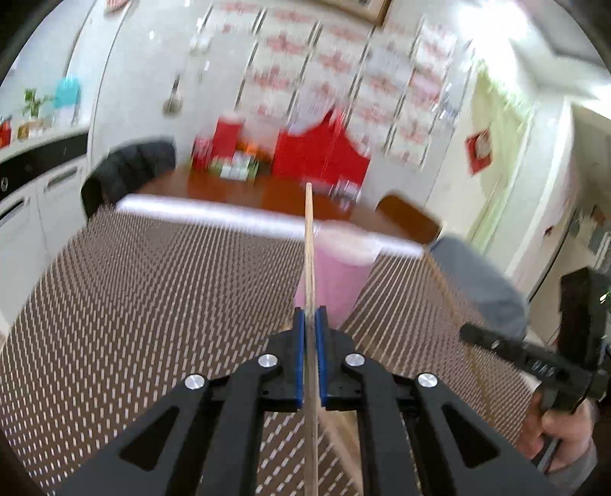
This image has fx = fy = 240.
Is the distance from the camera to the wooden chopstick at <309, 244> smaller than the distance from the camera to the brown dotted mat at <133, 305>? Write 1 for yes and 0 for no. 1
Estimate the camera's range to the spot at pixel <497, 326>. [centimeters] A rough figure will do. ~44 centimeters.
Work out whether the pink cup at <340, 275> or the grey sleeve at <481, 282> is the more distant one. The grey sleeve.
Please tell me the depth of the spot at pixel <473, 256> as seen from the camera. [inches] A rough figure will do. ~24 inches.
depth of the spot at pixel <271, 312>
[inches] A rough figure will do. ~12 inches.
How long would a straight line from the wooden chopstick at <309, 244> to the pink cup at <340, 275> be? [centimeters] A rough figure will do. ~10 centimeters.
